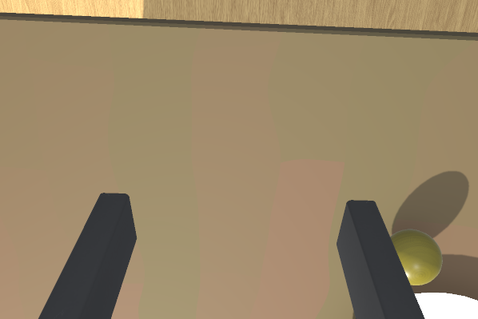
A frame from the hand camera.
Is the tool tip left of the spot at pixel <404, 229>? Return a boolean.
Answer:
True
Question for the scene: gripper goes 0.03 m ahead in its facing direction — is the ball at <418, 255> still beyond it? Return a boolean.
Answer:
True
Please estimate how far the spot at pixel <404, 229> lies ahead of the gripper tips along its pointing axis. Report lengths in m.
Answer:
0.110 m
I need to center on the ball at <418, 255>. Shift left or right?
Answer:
Right
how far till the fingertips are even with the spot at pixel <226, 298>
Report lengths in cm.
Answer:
11.0 cm
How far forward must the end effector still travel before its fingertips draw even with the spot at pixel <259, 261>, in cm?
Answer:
11.4 cm
